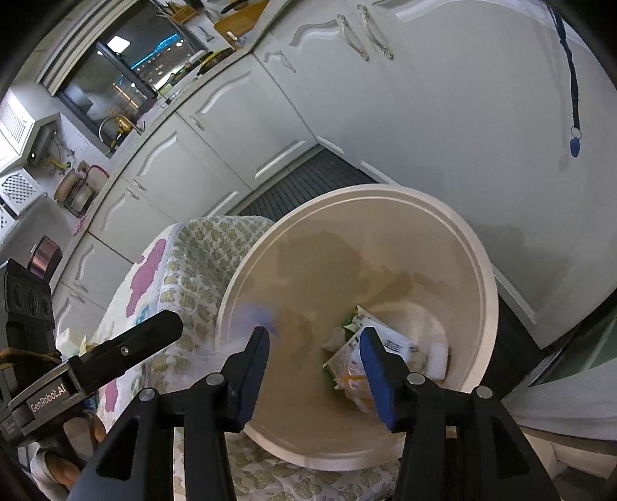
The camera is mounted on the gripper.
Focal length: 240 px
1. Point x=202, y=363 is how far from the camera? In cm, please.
Roughly 19.1 centimetres
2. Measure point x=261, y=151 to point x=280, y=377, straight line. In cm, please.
Roughly 119.2 centimetres
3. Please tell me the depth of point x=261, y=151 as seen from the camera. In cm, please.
Roughly 114.3 centimetres
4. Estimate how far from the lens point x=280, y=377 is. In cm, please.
Roughly 27.7 centimetres
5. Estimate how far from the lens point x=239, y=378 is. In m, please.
Roughly 0.082 metres
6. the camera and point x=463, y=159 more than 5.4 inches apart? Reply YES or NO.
YES
